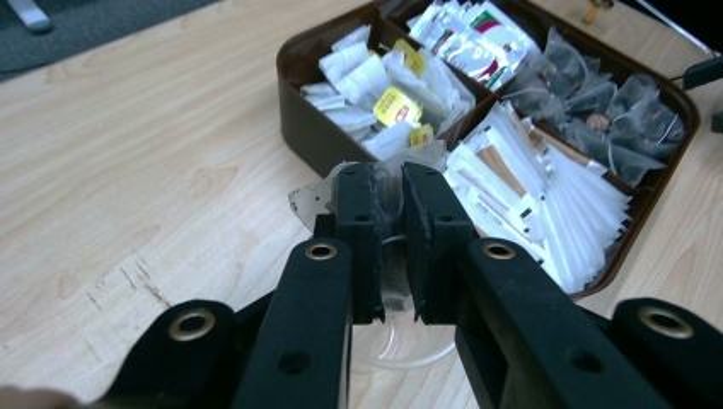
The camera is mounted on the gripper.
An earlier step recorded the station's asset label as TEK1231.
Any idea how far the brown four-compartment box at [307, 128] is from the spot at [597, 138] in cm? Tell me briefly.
Best guess: 21.1 cm.
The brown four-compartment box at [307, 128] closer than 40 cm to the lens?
Yes
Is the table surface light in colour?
Yes, the table surface is light in colour.
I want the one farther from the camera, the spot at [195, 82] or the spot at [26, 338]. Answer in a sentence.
It would be the spot at [195, 82].
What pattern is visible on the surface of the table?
The table surface has a wood-grain pattern.
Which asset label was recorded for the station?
TEK1231
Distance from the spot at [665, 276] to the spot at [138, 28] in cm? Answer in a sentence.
They're about 160.3 cm apart.
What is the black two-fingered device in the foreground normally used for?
It is normally used for gripping and holding objects.
